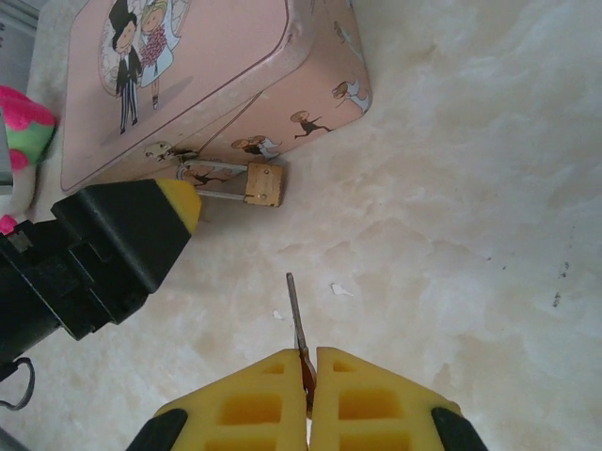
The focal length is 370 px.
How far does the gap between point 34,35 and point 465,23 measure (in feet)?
2.810

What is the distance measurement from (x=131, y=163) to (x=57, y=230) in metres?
0.077

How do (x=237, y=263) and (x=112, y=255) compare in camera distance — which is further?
(x=237, y=263)

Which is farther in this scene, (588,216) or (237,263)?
(237,263)

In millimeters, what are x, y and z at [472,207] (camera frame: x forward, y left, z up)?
(194, -90, 12)

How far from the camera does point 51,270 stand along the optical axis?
175 millimetres

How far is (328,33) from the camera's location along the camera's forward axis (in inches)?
7.69

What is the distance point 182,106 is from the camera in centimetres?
21.4

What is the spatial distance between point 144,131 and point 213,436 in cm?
22.0

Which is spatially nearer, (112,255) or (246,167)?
(112,255)

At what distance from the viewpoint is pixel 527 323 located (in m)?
0.172

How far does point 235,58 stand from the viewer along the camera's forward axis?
191 mm

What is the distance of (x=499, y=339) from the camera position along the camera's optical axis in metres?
0.178

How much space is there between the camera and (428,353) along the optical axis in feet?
0.642

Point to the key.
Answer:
(295, 319)

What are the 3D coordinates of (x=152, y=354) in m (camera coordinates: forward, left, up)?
(0.334, 0.135, -0.114)

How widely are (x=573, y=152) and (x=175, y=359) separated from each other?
31.2cm

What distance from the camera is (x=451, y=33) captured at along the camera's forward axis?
0.703ft
